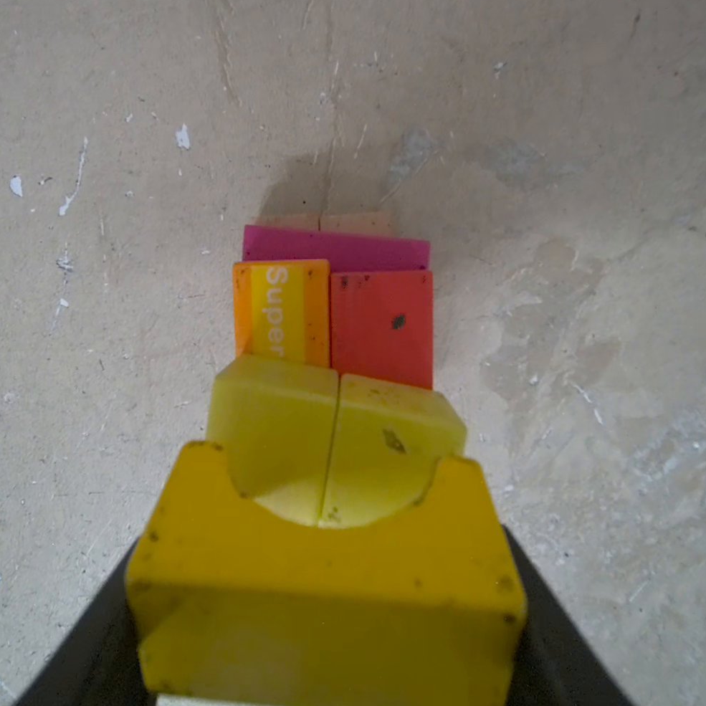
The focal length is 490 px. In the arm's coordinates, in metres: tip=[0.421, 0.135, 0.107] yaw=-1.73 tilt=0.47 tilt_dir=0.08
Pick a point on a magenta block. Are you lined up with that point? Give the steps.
Magenta block: at (267, 245)
Spot straight below the gripper: (310, 518)
Offset right in the picture ≈ -0.018 m
Offset up in the picture ≈ 0.063 m
Picture right, in the arm's axes = (cos(yaw), sin(yaw)) = (cos(-1.73), sin(-1.73)) = (-0.159, -0.987)
Picture up, in the arm's axes = (-sin(yaw), cos(yaw)) = (0.987, -0.159)
Move = offset right · picture right + offset up · picture up = -0.018 · (-0.159, -0.987) + 0.063 · (0.987, -0.159) = (0.065, 0.008) m
Goal = tip + move = (0.421, 0.135) + (0.065, 0.008) = (0.486, 0.143) m
Distance to move = √(0.065² + 0.008²) = 0.065 m
Lined up (within 0.02 m)? 0.065 ≥ 0.02, so no
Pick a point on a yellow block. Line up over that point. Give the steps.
Yellow block: at (373, 618)
Spot straight below the gripper: (310, 518)
Offset right in the picture ≈ 0.013 m
Offset up in the picture ≈ 0.007 m (as if seen from straight overhead; perspective puts the point's pixel below the landing spot)
Picture right, in the arm's axes = (cos(yaw), sin(yaw)) = (cos(-1.73), sin(-1.73)) = (-0.159, -0.987)
Picture up, in the arm's axes = (-sin(yaw), cos(yaw)) = (0.987, -0.159)
Move = offset right · picture right + offset up · picture up = 0.013 · (-0.159, -0.987) + 0.007 · (0.987, -0.159) = (0.005, -0.014) m
Goal = tip + move = (0.421, 0.135) + (0.005, -0.014) = (0.426, 0.121) m
Distance to move = √(0.005² + (-0.014)²) = 0.015 m
Lined up before moving (within 0.02 m)? 0.015 < 0.02, so yes
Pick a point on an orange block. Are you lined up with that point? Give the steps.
Orange block: at (277, 290)
Spot straight below the gripper: (310, 518)
Offset right in the picture ≈ -0.013 m
Offset up in the picture ≈ 0.050 m
Picture right, in the arm's axes = (cos(yaw), sin(yaw)) = (cos(-1.73), sin(-1.73)) = (-0.159, -0.987)
Picture up, in the arm's axes = (-sin(yaw), cos(yaw)) = (0.987, -0.159)
Move = offset right · picture right + offset up · picture up = -0.013 · (-0.159, -0.987) + 0.050 · (0.987, -0.159) = (0.051, 0.005) m
Goal = tip + move = (0.421, 0.135) + (0.051, 0.005) = (0.472, 0.140) m
Distance to move = √(0.051² + 0.005²) = 0.051 m
Lined up (within 0.02 m)? 0.051 ≥ 0.02, so no
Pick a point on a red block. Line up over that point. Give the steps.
Red block: at (382, 302)
Spot straight below the gripper: (310, 518)
Offset right in the picture ≈ 0.018 m
Offset up in the picture ≈ 0.046 m
Picture right, in the arm's axes = (cos(yaw), sin(yaw)) = (cos(-1.73), sin(-1.73)) = (-0.159, -0.987)
Picture up, in the arm's axes = (-sin(yaw), cos(yaw)) = (0.987, -0.159)
Move = offset right · picture right + offset up · picture up = 0.018 · (-0.159, -0.987) + 0.046 · (0.987, -0.159) = (0.043, -0.025) m
Goal = tip + move = (0.421, 0.135) + (0.043, -0.025) = (0.464, 0.110) m
Distance to move = √(0.043² + (-0.025)²) = 0.050 m
Lined up before moving (within 0.02 m)? 0.050 ≥ 0.02, so no
